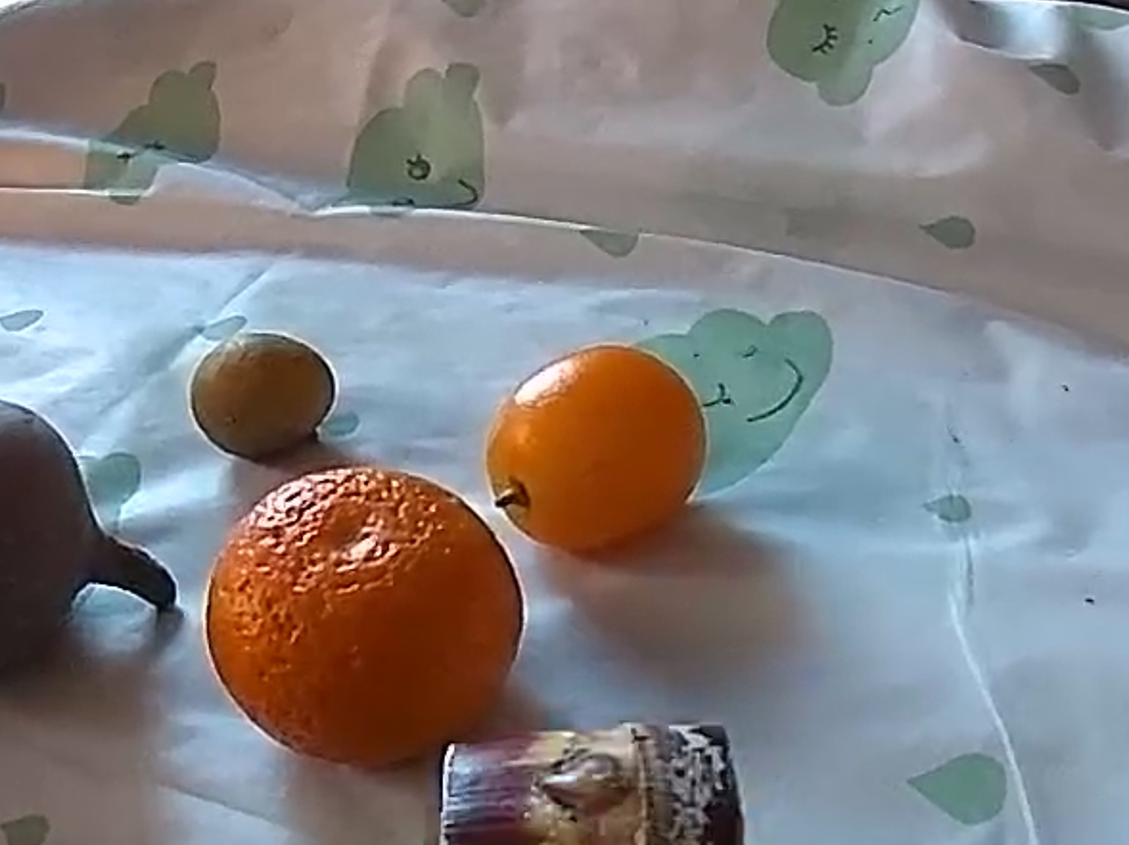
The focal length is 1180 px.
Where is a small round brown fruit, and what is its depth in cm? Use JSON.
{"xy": [263, 391], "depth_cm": 22.7}
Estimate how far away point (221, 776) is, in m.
0.175
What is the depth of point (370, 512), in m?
0.167
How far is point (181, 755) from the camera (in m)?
0.178
